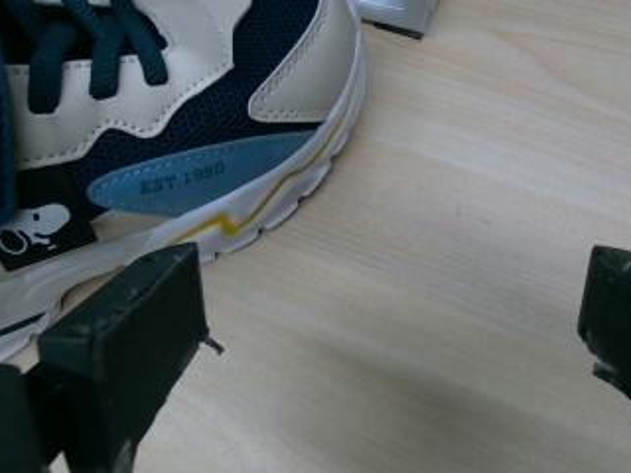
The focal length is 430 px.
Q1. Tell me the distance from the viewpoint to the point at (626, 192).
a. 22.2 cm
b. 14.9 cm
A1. b

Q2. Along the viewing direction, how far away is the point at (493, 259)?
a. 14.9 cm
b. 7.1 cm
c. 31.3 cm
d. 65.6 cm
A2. a

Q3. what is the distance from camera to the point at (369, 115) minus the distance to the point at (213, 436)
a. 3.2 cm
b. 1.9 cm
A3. a

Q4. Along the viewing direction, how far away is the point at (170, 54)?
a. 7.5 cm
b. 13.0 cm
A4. b

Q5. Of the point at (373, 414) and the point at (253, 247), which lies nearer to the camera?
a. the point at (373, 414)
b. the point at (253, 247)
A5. a

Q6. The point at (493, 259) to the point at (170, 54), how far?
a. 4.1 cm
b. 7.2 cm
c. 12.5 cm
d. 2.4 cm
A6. c

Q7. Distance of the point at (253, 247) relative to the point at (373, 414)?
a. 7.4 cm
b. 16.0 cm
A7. a

